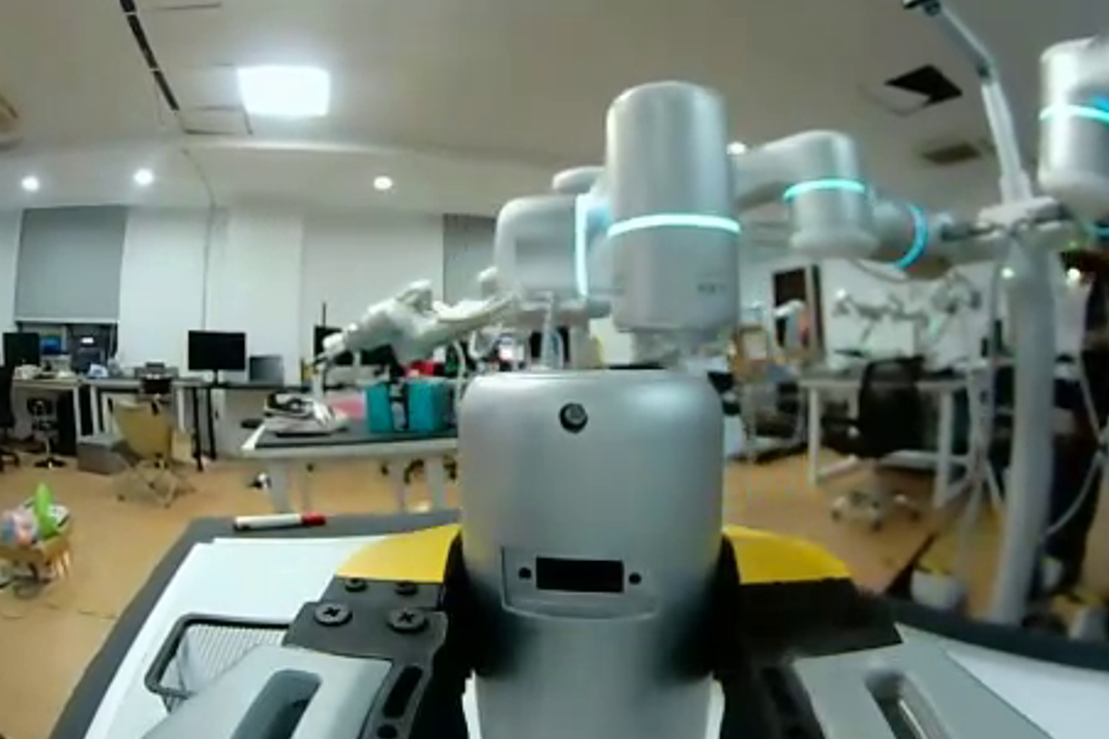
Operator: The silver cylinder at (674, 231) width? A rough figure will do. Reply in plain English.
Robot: Approximately 9 cm.
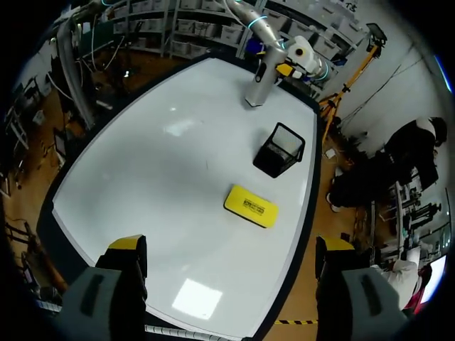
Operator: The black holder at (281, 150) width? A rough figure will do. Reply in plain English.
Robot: Approximately 8 cm.
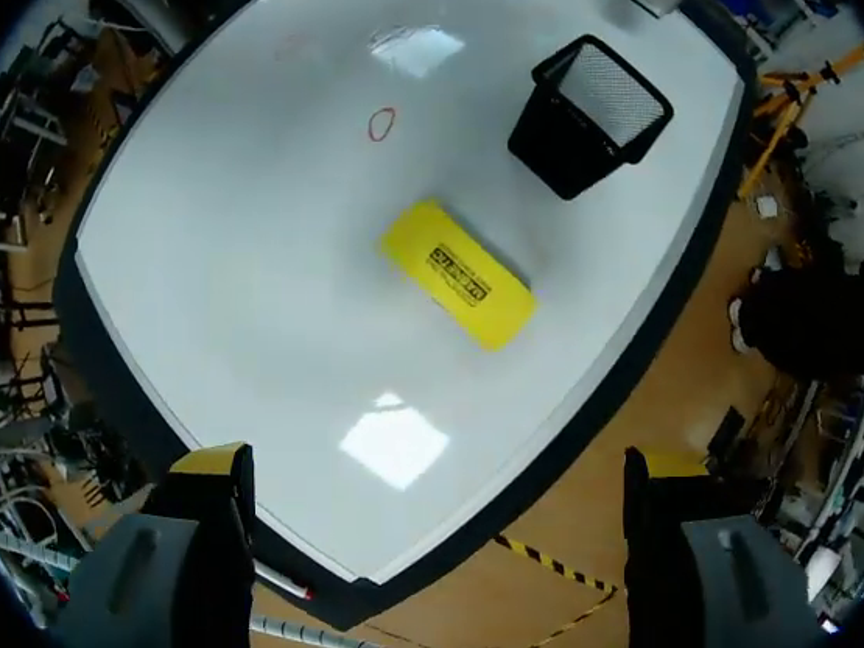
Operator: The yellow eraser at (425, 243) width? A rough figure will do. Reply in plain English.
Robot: Approximately 5 cm.
